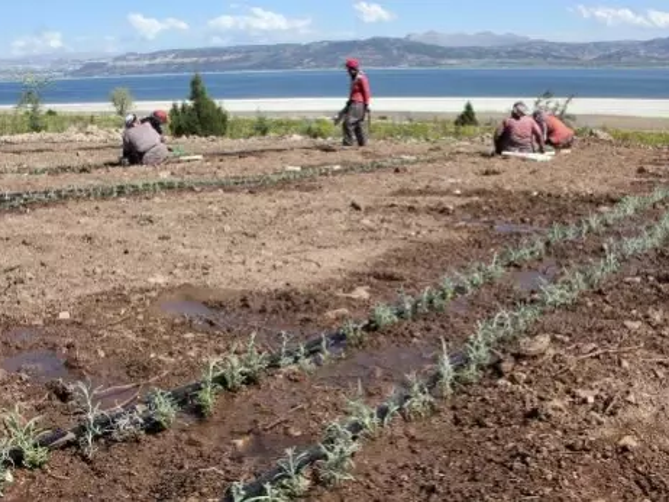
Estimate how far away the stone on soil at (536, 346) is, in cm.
467.6
